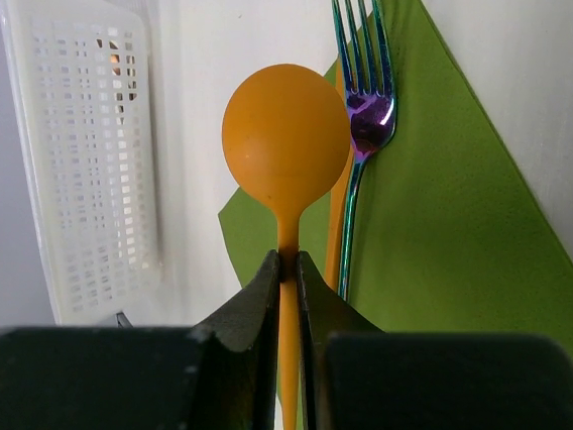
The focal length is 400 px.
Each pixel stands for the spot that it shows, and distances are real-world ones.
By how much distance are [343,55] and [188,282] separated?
27.7cm

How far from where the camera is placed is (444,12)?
126 millimetres

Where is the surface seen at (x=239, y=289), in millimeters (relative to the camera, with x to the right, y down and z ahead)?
(-33, 53, 282)

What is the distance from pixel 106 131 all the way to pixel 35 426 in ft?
1.169

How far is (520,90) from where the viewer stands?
0.110 meters

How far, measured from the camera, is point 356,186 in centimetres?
16.4

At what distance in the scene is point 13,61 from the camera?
11.07 inches

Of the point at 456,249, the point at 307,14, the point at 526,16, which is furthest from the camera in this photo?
the point at 307,14

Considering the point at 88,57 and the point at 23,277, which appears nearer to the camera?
the point at 88,57

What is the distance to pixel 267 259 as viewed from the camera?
0.139m

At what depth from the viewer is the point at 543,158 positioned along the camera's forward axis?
0.353 feet

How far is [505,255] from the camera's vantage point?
0.392 feet

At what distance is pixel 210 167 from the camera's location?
29.3cm

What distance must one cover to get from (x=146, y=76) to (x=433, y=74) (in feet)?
1.000

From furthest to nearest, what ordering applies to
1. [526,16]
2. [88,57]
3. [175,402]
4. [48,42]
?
[88,57] > [48,42] > [526,16] > [175,402]

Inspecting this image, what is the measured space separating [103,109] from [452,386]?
0.367 metres

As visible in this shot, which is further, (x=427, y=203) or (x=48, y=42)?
(x=48, y=42)

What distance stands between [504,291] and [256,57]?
17.2 centimetres

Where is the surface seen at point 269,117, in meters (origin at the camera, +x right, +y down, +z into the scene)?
(-0.005, -0.030, 0.120)

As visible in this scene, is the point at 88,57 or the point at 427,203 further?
the point at 88,57

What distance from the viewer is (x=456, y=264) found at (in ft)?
0.441

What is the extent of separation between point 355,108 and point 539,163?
6.9cm

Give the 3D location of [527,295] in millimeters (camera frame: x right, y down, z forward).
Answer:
(72, 24, 116)
